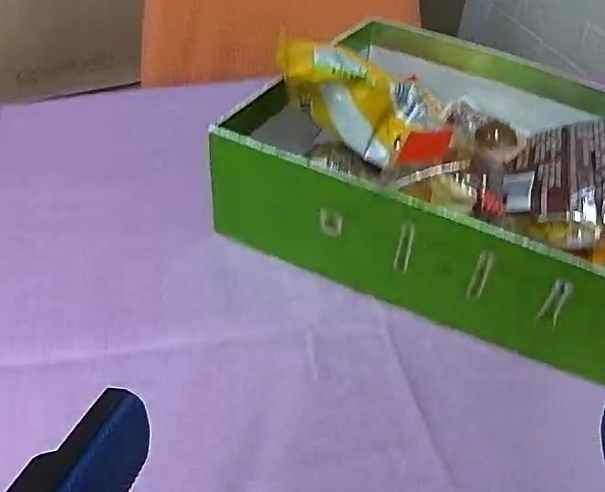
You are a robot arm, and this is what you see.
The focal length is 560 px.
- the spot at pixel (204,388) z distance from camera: 10 inches
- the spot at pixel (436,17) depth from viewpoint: 43 inches
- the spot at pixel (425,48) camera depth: 16 inches
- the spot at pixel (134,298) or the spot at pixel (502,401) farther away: the spot at pixel (134,298)
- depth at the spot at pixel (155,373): 10 inches
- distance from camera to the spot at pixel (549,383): 10 inches
